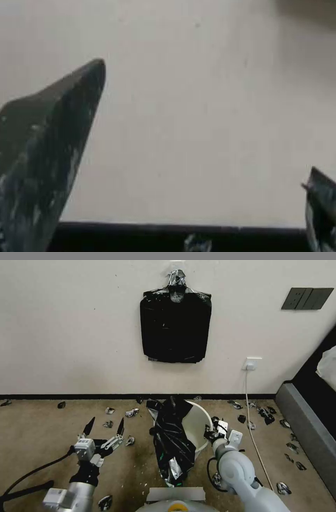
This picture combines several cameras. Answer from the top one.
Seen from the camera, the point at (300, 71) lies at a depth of 56 centimeters.
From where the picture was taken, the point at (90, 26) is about 56 centimeters away.
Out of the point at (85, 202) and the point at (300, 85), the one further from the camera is the point at (85, 202).
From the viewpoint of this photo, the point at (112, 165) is 65 centimeters away.
